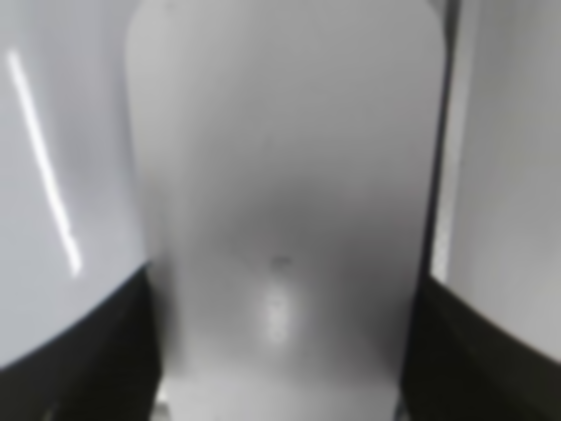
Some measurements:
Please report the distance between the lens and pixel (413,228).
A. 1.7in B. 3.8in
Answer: B. 3.8in
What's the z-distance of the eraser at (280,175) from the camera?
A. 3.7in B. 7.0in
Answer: A. 3.7in
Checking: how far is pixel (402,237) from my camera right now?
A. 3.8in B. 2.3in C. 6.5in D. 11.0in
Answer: A. 3.8in
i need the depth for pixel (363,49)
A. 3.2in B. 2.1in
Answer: A. 3.2in
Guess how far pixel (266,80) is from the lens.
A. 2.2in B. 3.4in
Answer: B. 3.4in
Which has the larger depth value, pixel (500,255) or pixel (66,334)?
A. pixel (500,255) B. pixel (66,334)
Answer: A. pixel (500,255)
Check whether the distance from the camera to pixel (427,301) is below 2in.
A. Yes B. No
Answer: B. No
